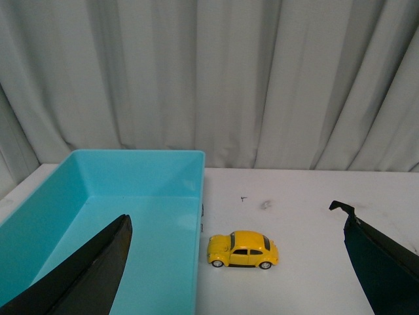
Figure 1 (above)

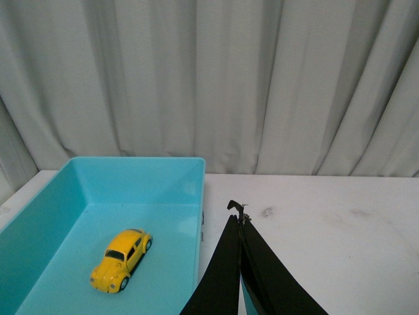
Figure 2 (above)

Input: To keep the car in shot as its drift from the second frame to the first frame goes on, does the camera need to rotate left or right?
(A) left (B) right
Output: (B) right
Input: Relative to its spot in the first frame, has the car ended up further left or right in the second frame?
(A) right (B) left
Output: (B) left
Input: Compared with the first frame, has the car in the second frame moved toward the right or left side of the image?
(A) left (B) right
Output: (A) left
